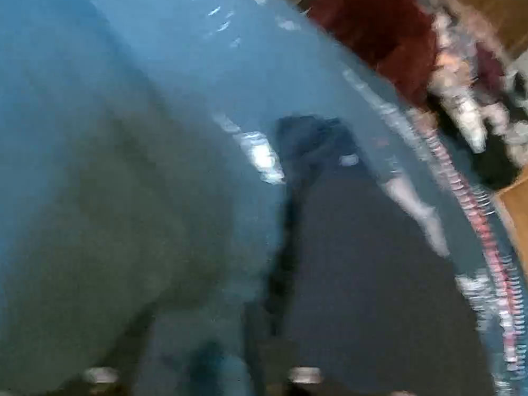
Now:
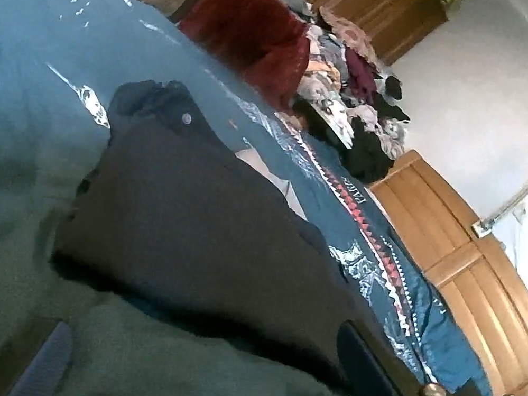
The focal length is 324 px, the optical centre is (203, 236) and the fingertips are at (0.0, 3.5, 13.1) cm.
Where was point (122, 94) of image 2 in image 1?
[286, 132]
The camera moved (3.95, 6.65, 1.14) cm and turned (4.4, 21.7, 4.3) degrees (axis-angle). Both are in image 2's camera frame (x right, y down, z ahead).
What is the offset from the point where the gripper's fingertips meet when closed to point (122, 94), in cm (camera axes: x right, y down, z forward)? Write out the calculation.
Same point in image 1: (286, 132)
Lens distortion: too large to triangulate
Estimated depth ~ 27.7 cm
Right of the camera ~ -7.6 cm
Down from the camera ~ -13.4 cm
Offset = (right, down, depth) - fingertips = (-7.6, -13.4, 27.7) - (0.0, 3.5, 13.1) = (-7.6, -16.9, 14.6) cm
Would closing now pinch that exact spot? no
